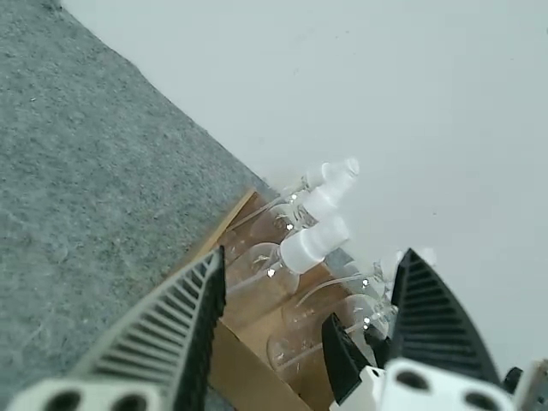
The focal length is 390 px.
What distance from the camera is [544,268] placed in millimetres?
616

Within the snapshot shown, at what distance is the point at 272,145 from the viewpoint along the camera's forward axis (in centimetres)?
57.4

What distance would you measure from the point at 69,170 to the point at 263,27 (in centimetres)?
29.5

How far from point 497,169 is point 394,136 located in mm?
155

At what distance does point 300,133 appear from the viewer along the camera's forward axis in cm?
55.9

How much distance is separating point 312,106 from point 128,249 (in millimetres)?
323

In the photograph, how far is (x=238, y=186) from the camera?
524mm

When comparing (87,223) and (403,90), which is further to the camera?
(403,90)

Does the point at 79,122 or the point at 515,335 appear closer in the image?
the point at 79,122

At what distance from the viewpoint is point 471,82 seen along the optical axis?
0.496 metres

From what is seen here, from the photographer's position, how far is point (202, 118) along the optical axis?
0.556 metres

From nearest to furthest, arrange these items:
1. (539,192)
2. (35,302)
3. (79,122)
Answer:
(35,302)
(79,122)
(539,192)

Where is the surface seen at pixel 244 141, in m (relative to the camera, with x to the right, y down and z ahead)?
(-0.042, -0.100, 0.575)

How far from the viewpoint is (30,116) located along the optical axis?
13.79 inches

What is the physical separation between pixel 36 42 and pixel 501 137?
1.905ft

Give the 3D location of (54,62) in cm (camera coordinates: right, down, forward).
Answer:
(-23.5, -15.8, 41.9)

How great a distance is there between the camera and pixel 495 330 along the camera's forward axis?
702 mm
